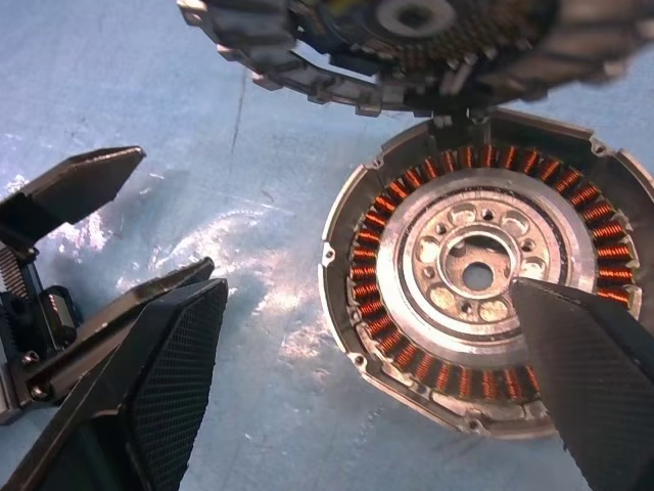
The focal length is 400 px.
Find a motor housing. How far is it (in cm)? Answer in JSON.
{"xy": [475, 276], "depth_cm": 13.4}
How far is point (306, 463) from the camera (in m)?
0.155
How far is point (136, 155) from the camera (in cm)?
18.5
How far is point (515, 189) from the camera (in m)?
0.129
